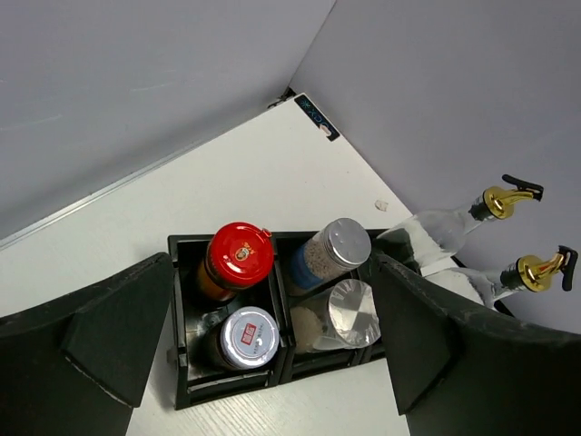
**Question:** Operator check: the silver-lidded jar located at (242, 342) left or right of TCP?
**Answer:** left

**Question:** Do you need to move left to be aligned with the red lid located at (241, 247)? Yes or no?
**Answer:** Yes.

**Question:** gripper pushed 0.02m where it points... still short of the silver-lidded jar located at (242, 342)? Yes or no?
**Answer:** Yes.

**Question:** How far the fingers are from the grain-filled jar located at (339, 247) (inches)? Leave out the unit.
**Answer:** 9.9

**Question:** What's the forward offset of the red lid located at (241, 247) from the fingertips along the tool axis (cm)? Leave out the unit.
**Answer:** 12.2

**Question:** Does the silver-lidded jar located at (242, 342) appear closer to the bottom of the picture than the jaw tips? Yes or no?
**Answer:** Yes.

